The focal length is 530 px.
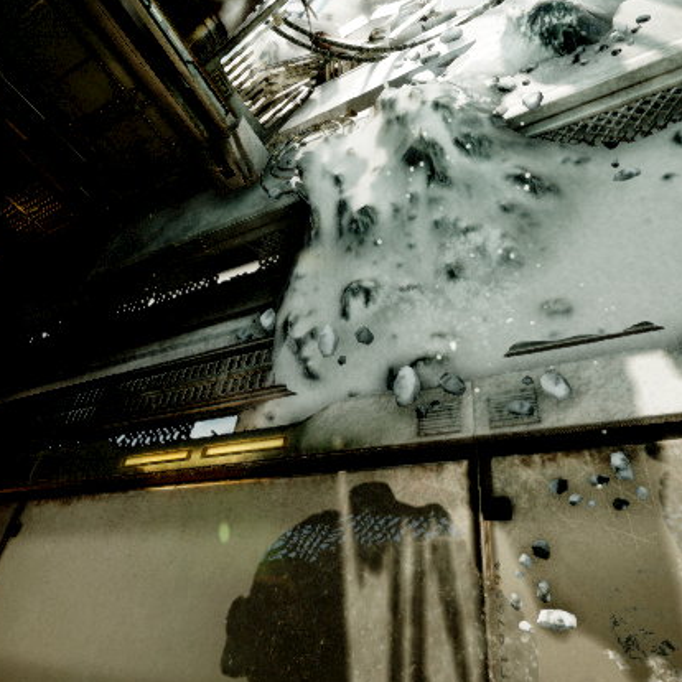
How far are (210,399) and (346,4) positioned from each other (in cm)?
586

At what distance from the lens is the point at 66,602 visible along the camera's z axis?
324cm

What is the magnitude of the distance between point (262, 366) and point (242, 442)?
59 cm

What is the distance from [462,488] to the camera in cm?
253

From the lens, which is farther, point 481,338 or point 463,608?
point 481,338

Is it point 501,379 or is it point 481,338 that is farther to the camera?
point 481,338

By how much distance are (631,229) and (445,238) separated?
0.94 m

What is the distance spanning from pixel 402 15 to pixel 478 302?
3651 millimetres

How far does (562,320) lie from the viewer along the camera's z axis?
2.75m

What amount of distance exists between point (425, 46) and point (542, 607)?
4177 mm

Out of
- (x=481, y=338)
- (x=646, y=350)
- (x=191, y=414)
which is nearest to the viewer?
(x=646, y=350)

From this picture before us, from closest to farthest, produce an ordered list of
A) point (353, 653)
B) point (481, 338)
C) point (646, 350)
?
point (353, 653), point (646, 350), point (481, 338)

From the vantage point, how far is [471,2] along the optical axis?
4.50 meters

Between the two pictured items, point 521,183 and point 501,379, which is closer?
point 501,379

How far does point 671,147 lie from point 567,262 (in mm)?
840

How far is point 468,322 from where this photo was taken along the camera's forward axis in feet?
9.85

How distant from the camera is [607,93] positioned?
10.1 ft

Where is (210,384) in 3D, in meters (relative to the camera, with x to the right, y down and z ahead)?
(-0.97, 0.32, 3.82)

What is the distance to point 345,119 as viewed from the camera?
430cm

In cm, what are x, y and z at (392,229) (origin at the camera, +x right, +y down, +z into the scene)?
(32, -71, 337)

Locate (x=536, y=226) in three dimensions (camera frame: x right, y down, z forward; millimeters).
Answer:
(1086, -652, 3063)

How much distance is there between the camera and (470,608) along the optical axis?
2.23 m

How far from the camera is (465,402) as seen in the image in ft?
8.98
